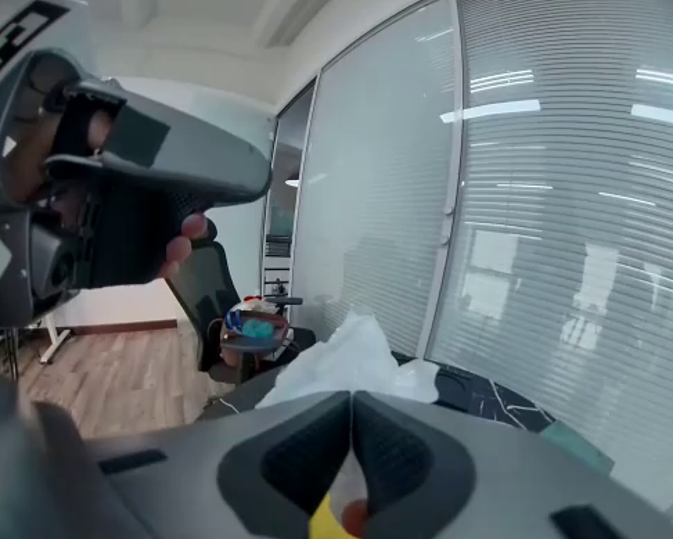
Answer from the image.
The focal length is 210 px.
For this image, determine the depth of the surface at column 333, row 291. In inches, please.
I'd estimate 43.3 in.
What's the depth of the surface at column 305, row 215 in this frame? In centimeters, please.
That's 134.4 cm.
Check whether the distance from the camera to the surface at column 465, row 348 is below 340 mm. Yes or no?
No
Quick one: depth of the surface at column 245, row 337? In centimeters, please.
Somewhere near 79.0 cm.
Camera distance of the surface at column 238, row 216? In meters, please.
About 2.023 m from the camera.
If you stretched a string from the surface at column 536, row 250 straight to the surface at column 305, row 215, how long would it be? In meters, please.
Approximately 1.217 m.
